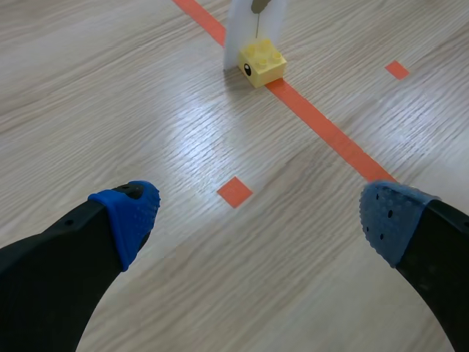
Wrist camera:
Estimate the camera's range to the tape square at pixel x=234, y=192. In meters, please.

Its depth is about 0.227 m.

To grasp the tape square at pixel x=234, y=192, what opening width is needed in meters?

About 0.020 m across.

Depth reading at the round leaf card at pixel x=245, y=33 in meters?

Close to 0.242 m.

